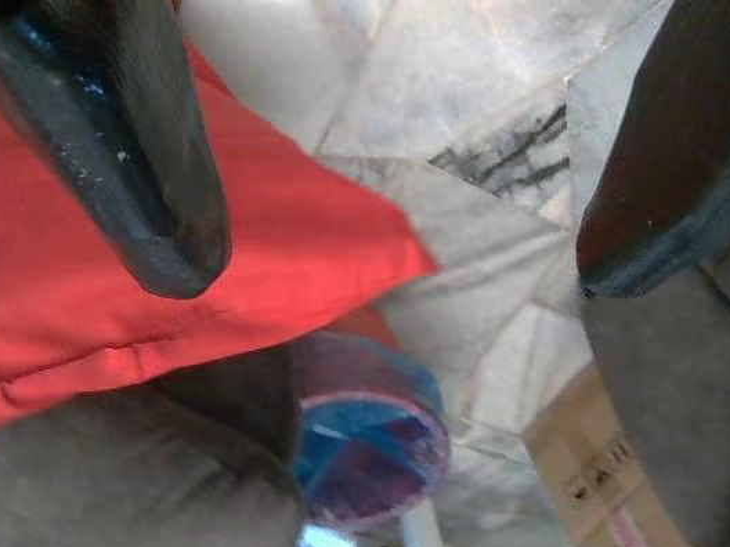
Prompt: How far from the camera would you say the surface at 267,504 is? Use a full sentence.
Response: In camera coordinates, the surface at 267,504 has a depth of 34.1 centimetres.

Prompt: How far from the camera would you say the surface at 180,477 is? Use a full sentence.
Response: In camera coordinates, the surface at 180,477 has a depth of 32.2 centimetres.

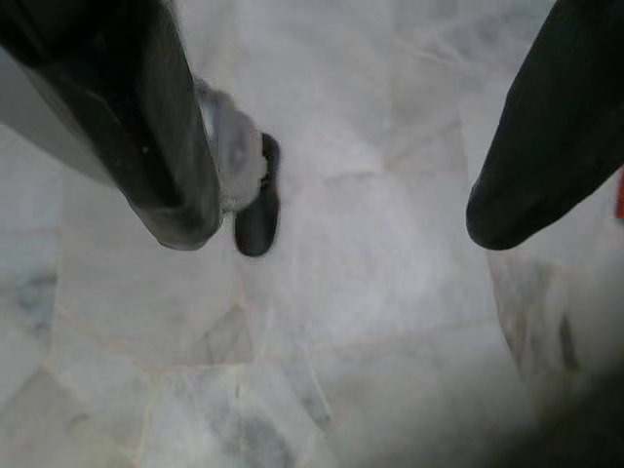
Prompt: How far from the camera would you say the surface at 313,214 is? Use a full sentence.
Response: In camera coordinates, the surface at 313,214 has a depth of 62.8 centimetres.

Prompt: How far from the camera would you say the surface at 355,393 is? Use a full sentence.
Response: In camera coordinates, the surface at 355,393 has a depth of 63.4 centimetres.

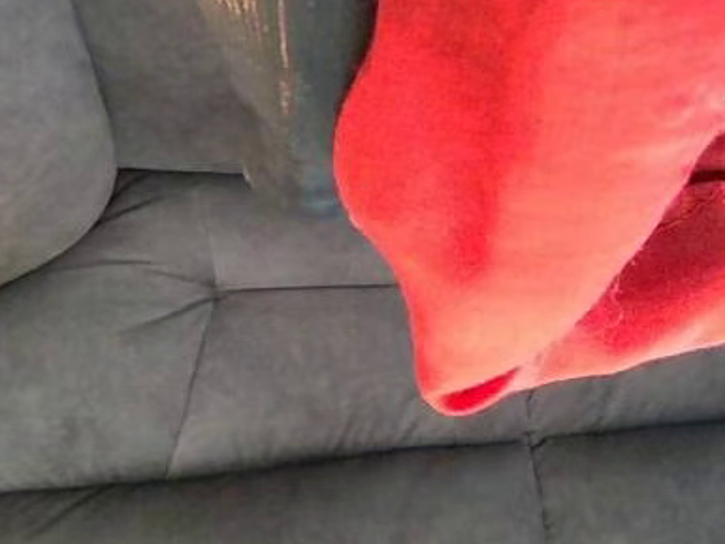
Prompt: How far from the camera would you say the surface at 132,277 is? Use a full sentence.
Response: In camera coordinates, the surface at 132,277 has a depth of 79.4 centimetres.

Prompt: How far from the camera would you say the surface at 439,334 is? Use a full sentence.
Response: In camera coordinates, the surface at 439,334 has a depth of 6.9 centimetres.

